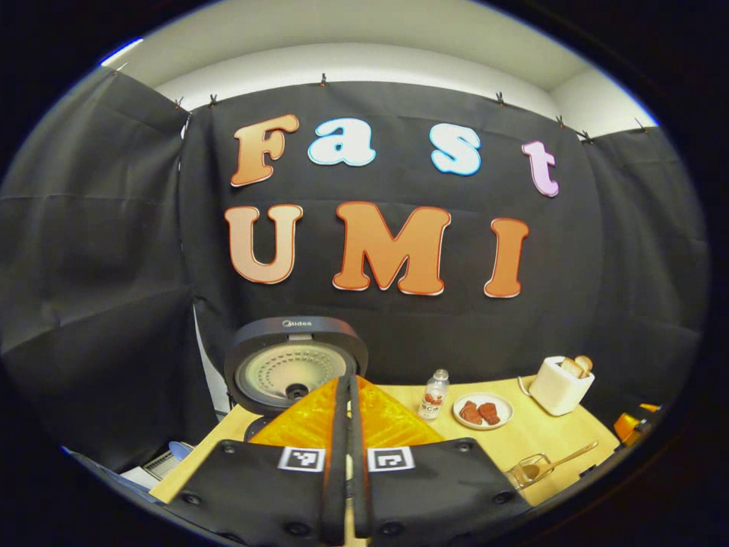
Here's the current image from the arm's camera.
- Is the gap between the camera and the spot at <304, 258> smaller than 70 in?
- Yep.
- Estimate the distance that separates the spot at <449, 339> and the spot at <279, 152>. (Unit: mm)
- ~980 mm
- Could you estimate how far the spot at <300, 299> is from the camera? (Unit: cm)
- I'd say 81.8 cm.
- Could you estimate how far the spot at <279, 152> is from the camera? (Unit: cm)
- Around 73.9 cm.
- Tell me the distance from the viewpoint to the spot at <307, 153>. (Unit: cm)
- Approximately 74.0 cm.
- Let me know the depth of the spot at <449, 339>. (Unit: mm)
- Around 805 mm.
